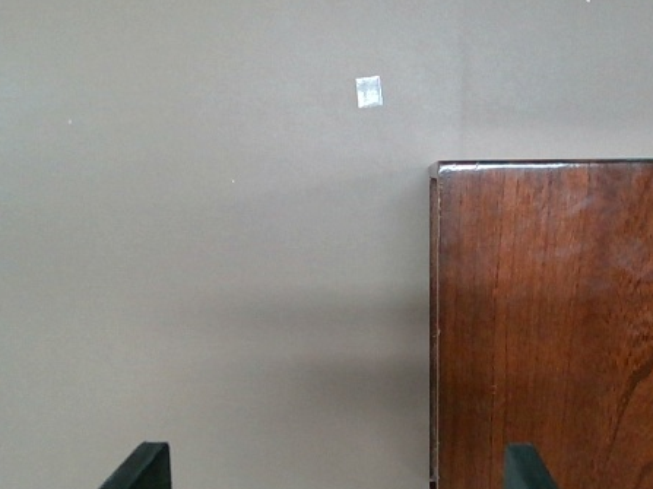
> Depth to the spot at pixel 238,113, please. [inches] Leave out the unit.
23.0
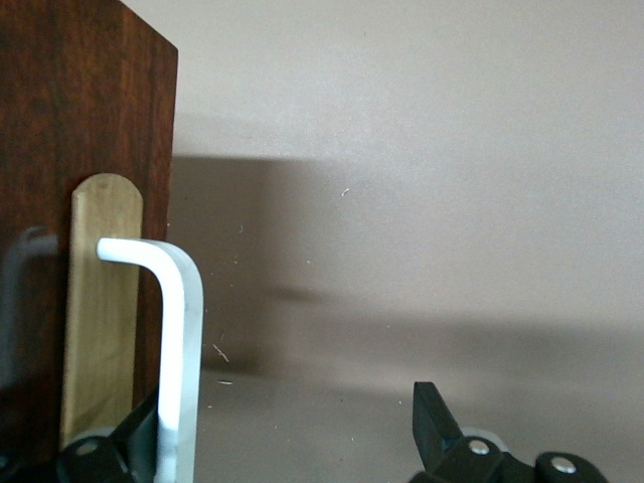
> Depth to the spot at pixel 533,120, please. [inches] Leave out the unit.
9.8
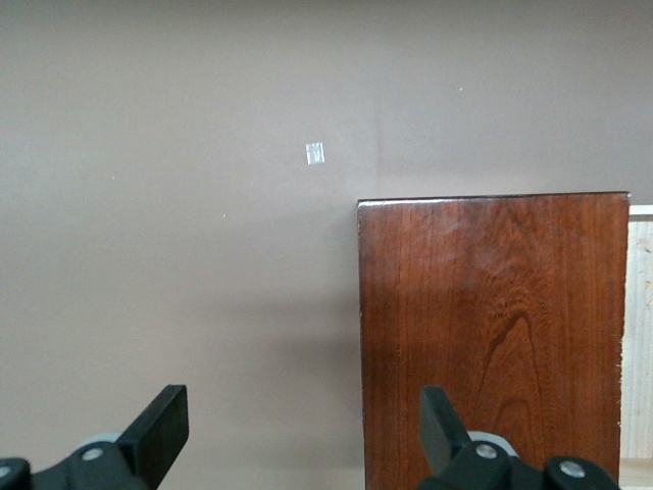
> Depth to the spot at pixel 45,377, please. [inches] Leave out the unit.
25.2
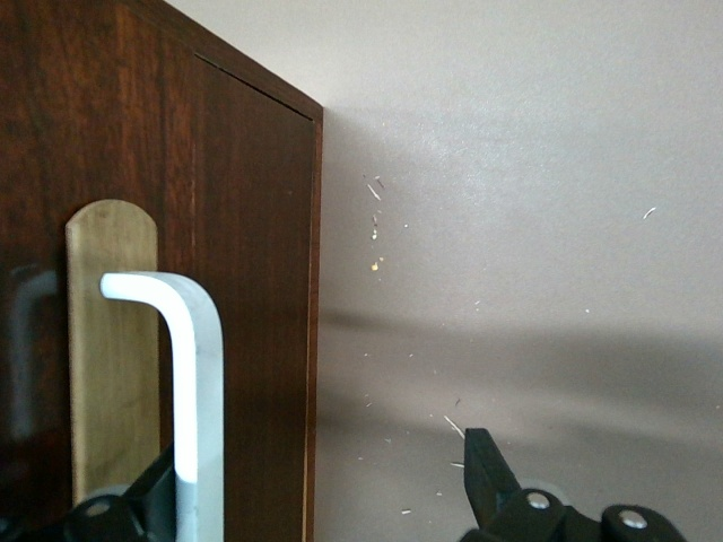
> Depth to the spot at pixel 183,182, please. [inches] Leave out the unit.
6.1
